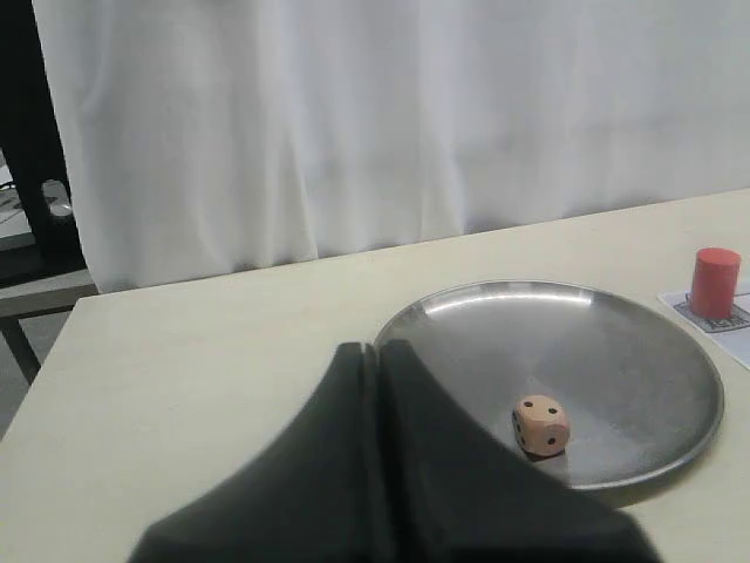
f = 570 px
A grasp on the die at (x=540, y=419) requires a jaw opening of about 3.6 cm.
